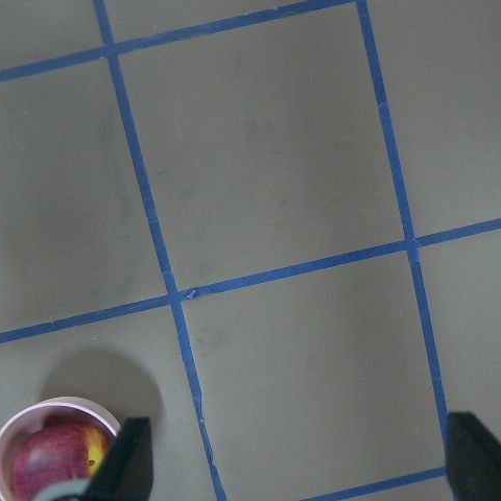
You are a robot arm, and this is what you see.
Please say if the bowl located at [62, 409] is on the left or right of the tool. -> Left, no doubt.
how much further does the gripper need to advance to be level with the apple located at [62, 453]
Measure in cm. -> 24.2 centimetres in the pointing direction.
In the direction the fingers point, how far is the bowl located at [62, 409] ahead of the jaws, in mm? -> Approx. 279 millimetres.
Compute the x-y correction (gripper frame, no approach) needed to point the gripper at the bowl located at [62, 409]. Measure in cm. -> The in-plane displacement from the gripper axis to the bowl located at [62, 409] amounts to 20.0 centimetres to the left and 12.0 centimetres down.
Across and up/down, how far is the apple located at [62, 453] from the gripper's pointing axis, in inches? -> Shift 7.3 inches to the left and 5.6 inches down.
